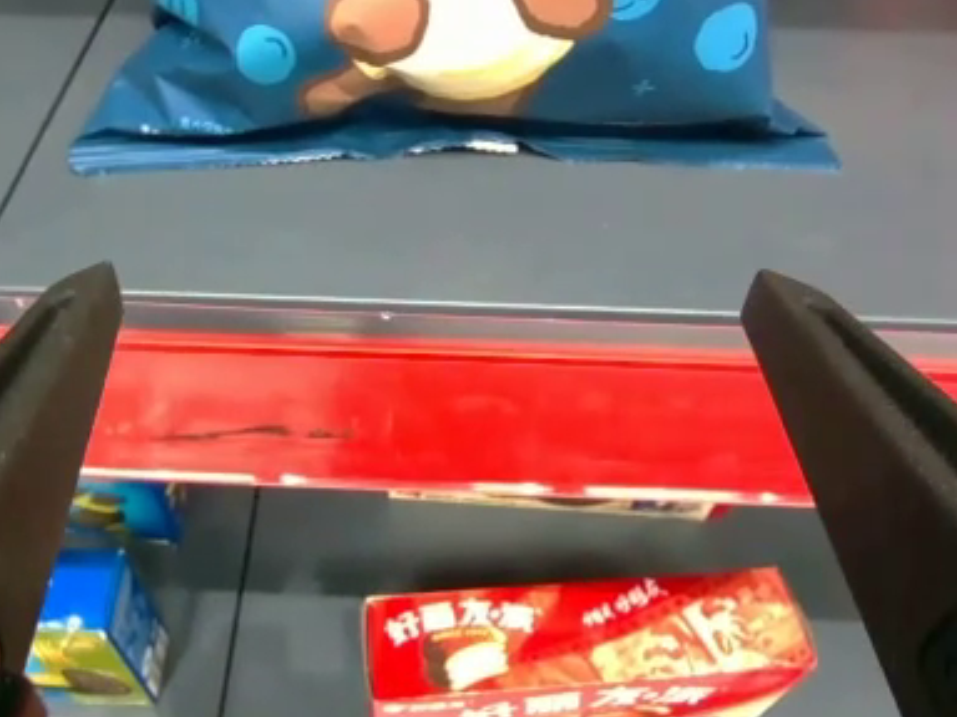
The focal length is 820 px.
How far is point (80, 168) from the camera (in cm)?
23.0
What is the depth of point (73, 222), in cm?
21.7
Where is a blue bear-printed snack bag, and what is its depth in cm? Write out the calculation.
Position in the image: (409, 11)
Endpoints: (159, 20), (764, 14)
Span in the image = √((764 − 159)² + (20 − 14)²) = 605 px
Physical span ≈ 15.8 cm
Distance from the camera = focal length × physical span ÷ span in the image = 820 × 15.8 ÷ 605 = 21.4 cm
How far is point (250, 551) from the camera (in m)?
0.550
